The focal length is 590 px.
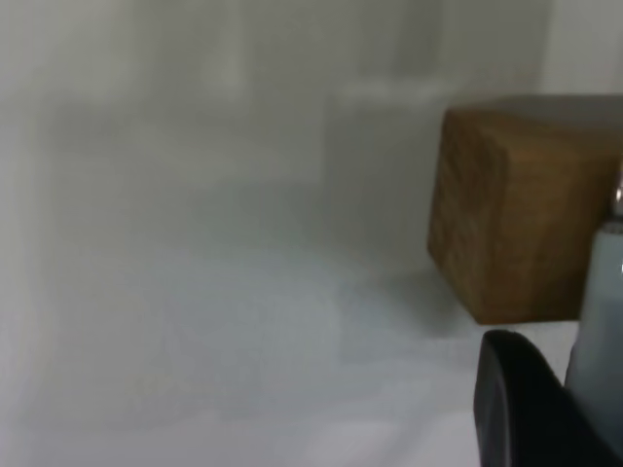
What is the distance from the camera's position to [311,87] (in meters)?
0.124

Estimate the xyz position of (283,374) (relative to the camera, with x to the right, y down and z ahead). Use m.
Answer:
(-0.009, 0.035, 0.157)

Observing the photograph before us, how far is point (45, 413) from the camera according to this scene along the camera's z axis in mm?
153

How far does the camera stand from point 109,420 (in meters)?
0.156

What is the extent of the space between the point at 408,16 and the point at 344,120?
0.081ft

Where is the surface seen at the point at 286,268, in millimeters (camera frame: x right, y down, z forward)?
(-8, 7, 142)

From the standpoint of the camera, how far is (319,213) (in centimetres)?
13.7

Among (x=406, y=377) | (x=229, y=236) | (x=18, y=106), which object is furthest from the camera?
(x=406, y=377)

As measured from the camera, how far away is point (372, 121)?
129 mm

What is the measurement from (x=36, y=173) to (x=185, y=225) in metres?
0.032

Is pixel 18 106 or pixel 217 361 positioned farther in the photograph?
pixel 217 361

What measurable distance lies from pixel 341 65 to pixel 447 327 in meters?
0.074

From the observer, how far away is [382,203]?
0.461 ft

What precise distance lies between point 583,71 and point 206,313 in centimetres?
10.4

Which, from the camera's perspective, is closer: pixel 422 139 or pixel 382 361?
pixel 422 139

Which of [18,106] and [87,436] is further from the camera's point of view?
[87,436]

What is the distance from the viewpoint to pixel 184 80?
12.1cm

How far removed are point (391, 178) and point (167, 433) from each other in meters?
0.090

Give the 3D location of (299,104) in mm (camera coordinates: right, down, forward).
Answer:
(-4, -29, 125)

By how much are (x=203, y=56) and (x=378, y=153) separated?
1.69 inches

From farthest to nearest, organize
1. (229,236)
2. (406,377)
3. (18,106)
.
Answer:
(406,377)
(229,236)
(18,106)

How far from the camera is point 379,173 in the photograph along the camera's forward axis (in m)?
0.137

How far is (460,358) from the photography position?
0.532 feet
